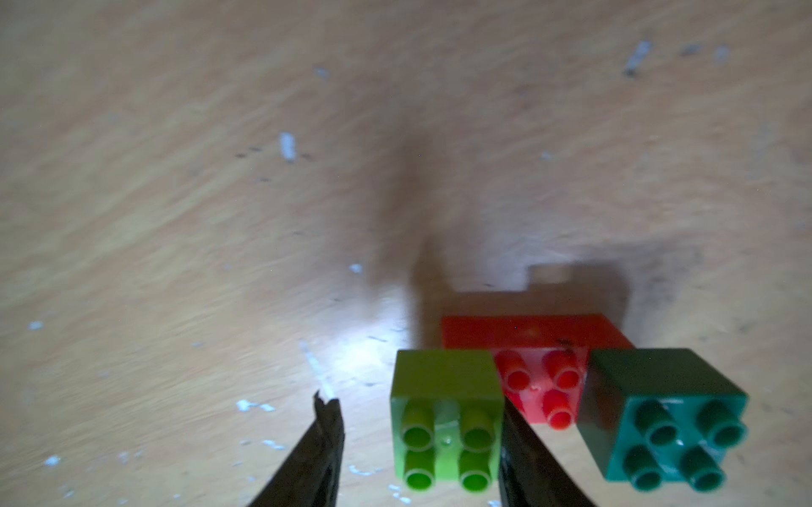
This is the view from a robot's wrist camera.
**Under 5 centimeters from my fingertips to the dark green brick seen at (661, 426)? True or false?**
false

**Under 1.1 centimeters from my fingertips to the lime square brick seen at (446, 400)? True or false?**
false

